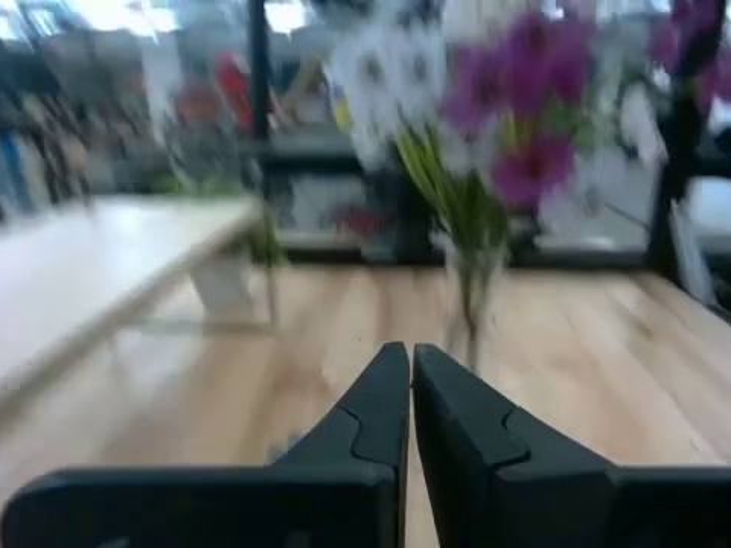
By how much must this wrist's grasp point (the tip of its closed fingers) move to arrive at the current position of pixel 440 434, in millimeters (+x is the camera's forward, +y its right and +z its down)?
(-31, 2, 6)

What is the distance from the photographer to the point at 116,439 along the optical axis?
0.386m

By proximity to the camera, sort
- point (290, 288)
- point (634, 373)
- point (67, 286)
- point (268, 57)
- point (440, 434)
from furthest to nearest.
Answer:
point (268, 57)
point (290, 288)
point (634, 373)
point (67, 286)
point (440, 434)

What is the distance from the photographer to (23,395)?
211 mm

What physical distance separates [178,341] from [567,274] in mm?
596

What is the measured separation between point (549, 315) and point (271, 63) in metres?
0.808

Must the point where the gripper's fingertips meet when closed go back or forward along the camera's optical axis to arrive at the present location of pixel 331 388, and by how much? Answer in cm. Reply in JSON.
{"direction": "forward", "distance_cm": 34.2}

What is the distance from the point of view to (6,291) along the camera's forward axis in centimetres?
30.6

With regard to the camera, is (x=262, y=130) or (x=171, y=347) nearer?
(x=171, y=347)

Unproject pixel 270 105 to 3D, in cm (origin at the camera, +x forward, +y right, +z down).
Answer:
(113.6, -21.9, -38.7)

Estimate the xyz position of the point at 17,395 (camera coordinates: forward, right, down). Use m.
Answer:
(0.209, -0.150, 0.052)

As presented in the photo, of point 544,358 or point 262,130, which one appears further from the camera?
point 262,130

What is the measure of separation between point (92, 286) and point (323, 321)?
1.030 feet

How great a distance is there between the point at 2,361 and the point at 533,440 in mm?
250

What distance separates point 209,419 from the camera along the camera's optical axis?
409 mm

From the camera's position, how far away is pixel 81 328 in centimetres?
25.5

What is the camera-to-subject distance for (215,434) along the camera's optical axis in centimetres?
38.8

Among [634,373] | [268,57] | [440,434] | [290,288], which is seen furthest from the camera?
[268,57]

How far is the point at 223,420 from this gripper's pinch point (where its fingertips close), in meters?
0.339

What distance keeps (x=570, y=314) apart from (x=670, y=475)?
26.33 inches

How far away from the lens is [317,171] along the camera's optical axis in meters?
1.172

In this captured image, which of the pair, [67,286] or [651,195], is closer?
[67,286]

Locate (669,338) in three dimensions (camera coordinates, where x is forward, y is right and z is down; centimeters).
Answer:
(58.7, 36.5, 7.8)

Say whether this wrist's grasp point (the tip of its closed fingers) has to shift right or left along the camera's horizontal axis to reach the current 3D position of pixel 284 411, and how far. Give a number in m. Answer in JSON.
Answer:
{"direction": "left", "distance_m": 0.079}

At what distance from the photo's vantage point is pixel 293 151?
116.3 cm

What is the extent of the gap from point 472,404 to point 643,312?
0.680 metres

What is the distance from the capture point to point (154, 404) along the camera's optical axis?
43.3 centimetres
